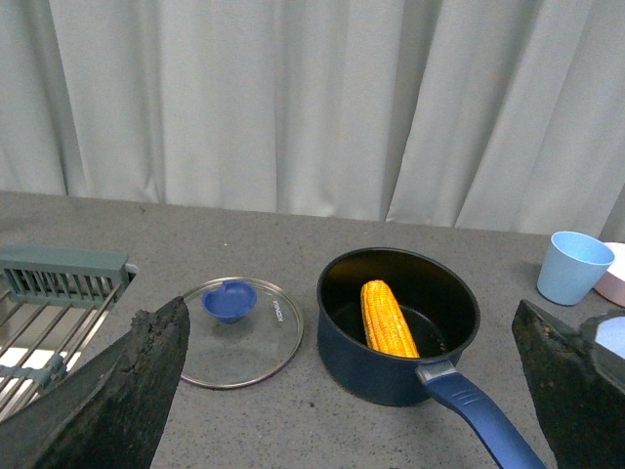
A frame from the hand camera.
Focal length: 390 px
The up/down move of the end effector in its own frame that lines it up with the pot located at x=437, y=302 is 24.0 cm down.
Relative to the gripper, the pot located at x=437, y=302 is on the right.
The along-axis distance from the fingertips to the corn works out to 22.1 cm.
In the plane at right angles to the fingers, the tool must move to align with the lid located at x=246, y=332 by 8.9 cm to the left and 26.7 cm down.
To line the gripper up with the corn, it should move 6.7 cm to the right and 21.5 cm down.
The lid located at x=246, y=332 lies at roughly 47.4 cm from the camera.
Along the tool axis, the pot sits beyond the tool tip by 29.9 cm.
